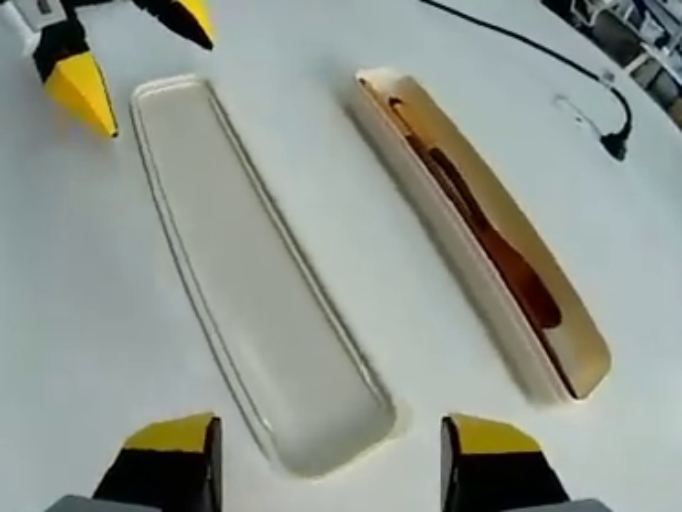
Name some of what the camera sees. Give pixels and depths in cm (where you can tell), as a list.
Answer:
- case (487, 233)
- lid (249, 260): 17.6 cm

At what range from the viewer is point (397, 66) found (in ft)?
1.009

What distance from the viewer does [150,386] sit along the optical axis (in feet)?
0.441

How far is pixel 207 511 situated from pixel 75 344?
0.343 feet

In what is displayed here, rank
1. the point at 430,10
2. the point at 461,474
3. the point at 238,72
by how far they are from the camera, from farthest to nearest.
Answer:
1. the point at 430,10
2. the point at 238,72
3. the point at 461,474

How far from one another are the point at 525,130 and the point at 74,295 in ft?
1.176

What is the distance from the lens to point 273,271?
17.6 cm

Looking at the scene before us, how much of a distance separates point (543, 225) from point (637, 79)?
5401 millimetres

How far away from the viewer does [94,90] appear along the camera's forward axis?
0.477 feet

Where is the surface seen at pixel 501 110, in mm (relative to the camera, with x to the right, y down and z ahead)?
(150, -133, 318)

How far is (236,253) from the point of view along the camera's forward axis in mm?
176

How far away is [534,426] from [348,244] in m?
0.136

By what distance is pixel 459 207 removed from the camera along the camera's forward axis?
0.209 m

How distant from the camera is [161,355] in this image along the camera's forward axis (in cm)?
14.2

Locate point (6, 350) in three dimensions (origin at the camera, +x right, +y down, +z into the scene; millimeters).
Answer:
(-146, 43, 119)

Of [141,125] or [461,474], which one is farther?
[141,125]

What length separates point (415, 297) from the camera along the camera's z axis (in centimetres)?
18.8

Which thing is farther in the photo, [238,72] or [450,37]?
[450,37]
